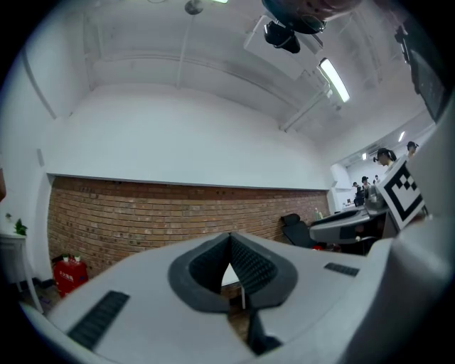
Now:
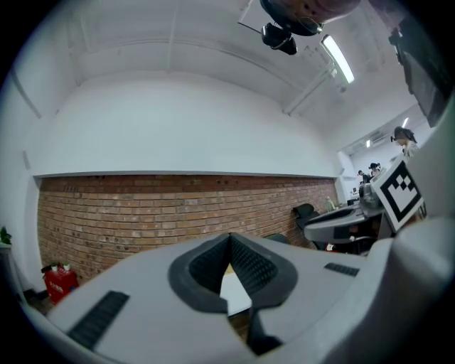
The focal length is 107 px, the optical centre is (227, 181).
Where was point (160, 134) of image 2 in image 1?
[172, 151]
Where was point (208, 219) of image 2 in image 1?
[207, 222]
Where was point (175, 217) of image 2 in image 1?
[181, 219]
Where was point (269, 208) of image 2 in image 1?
[259, 216]
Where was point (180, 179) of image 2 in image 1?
[186, 188]
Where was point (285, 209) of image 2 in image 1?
[273, 217]
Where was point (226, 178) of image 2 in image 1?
[224, 190]
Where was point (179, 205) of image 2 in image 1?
[185, 210]
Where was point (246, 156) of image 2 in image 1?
[241, 171]
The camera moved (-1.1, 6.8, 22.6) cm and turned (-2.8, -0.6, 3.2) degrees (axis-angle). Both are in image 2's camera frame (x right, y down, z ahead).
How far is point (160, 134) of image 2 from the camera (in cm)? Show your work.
In image 1: (172, 151)
Lens distortion: too large to triangulate
Estimated depth ≈ 78.2 cm
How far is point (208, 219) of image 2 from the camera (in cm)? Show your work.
In image 1: (207, 222)
Lens distortion: small
With the camera's turn undone = (207, 222) rotated by (2.8, 0.6, -3.2) degrees = (211, 217)
Disparity in x = 211 − 208 = 3 px, too small to triangulate
Estimated depth ≈ 87.1 cm
